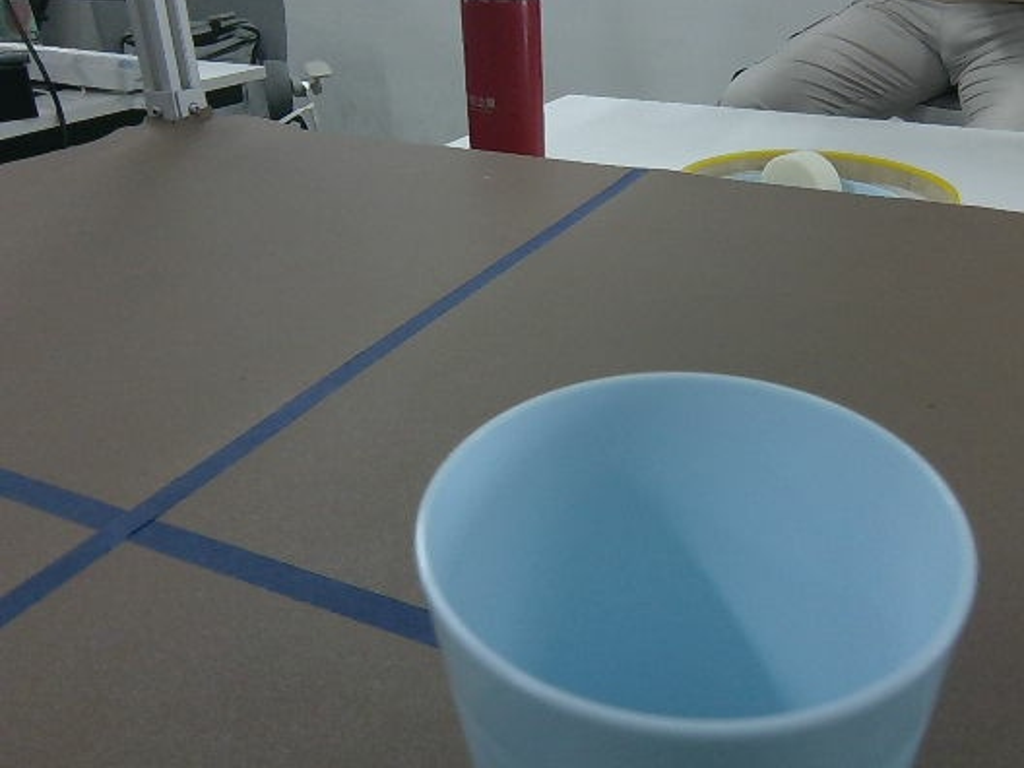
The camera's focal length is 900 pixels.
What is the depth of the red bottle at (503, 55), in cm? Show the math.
True size ~ 6.0 cm
Edge pixels: (464, 57), (540, 54)
Apparent size = sqrt((540 - 464)**2 + (57 - 54)**2) = 76 px
Distance = focal length * true size / apparent size = 900 * 6.0 / 76 = 71.1 cm
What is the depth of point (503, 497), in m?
0.15
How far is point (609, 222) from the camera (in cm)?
49.8
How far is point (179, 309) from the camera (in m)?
0.39
